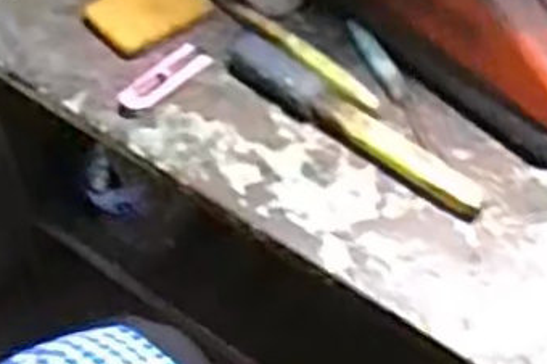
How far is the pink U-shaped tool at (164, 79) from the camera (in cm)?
61.4
